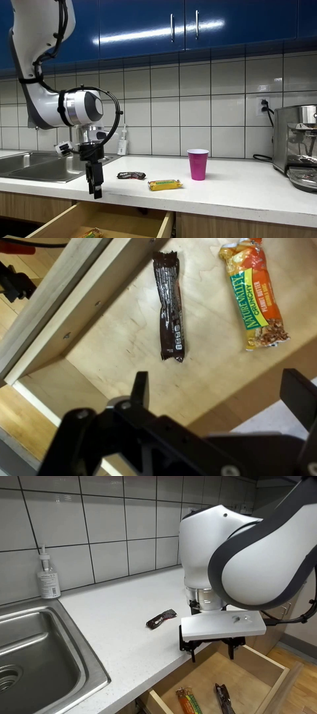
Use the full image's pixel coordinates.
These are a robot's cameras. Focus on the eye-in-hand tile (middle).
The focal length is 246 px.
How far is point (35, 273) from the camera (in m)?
1.109
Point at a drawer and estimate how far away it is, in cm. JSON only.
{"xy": [122, 337], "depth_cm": 35.0}
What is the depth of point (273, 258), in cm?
27.8
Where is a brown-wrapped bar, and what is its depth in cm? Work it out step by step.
Position in the image: (171, 307)
Edges: (165, 253), (172, 357)
Span in the image = sqrt((172 - 165)^2 + (357 - 253)^2) = 104 px
Physical span ≈ 12.7 cm
Distance from the camera = focal length * physical span / span in the image = 246 * 12.7 / 104 = 30.0 cm
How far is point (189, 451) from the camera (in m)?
0.077
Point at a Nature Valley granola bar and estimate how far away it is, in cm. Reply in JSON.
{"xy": [256, 297], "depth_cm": 27.2}
